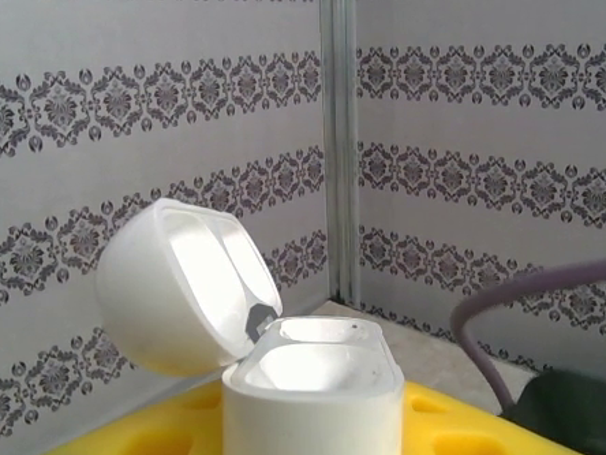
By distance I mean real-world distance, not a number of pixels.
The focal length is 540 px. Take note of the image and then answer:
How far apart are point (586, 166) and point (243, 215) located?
0.42 metres

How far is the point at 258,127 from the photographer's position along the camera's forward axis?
70.5 centimetres

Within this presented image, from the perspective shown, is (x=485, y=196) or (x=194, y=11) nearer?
(x=194, y=11)

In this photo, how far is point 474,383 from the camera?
62.8cm

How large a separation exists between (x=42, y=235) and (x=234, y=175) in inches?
9.67

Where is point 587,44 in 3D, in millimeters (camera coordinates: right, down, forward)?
(304, -196, 560)

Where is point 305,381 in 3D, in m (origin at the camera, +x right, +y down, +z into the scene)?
(0.000, 0.019, 0.068)

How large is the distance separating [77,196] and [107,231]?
0.05 metres

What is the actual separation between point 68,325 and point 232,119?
0.992 ft

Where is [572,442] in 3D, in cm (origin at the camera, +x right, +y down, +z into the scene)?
(7.6, 6.0, 15.0)

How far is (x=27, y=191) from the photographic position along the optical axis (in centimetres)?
50.2

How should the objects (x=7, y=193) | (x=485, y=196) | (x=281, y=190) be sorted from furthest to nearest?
(x=281, y=190) > (x=485, y=196) > (x=7, y=193)

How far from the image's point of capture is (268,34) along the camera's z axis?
68.3 cm

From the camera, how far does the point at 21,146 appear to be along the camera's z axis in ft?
1.61

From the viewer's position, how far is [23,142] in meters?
0.49

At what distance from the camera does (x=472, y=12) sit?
0.63 meters

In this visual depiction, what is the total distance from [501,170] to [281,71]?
31.2cm

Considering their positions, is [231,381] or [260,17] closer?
[231,381]

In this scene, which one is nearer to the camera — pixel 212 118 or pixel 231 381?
pixel 231 381

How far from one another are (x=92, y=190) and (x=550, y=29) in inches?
20.58

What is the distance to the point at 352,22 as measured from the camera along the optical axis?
0.75 m

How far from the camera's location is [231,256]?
9.5cm

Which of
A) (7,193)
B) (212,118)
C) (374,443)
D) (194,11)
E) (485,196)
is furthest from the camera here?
(485,196)
